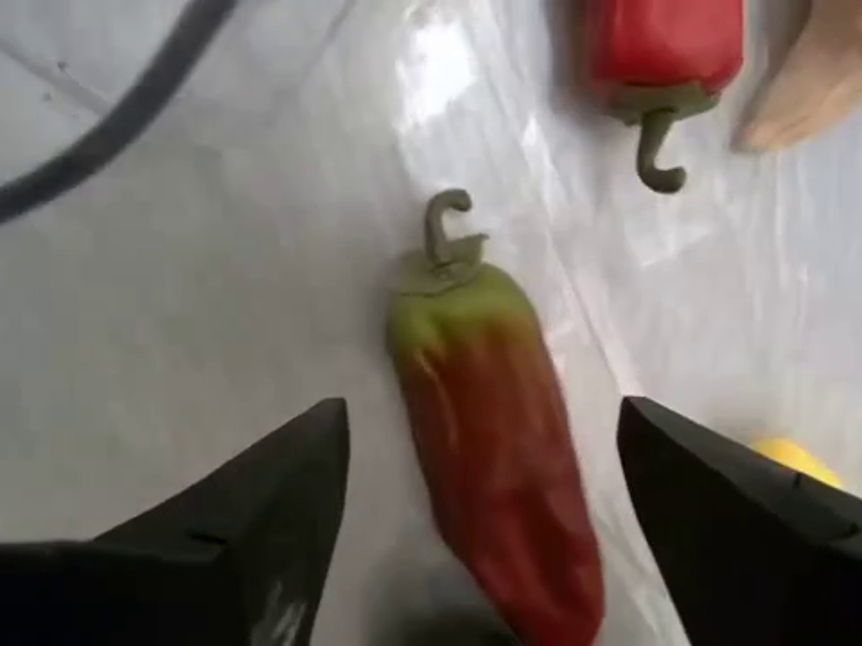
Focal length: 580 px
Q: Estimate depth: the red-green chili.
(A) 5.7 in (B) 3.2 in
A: A
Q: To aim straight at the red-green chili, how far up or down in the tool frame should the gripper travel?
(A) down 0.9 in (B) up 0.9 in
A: A
